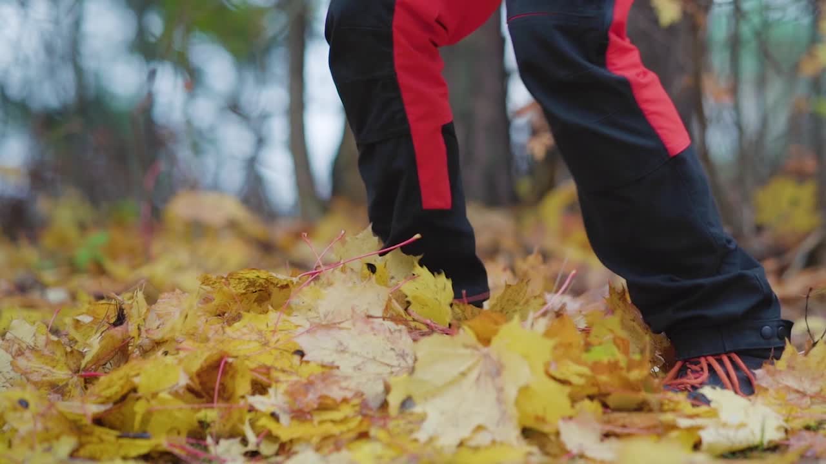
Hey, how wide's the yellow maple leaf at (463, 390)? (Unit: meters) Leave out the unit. 0.14
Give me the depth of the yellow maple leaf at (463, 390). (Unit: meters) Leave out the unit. 1.12
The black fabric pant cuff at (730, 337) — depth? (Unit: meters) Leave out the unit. 1.28
